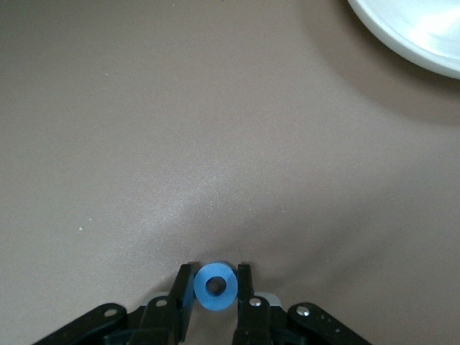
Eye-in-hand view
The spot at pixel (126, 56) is 0.0 cm above the table.
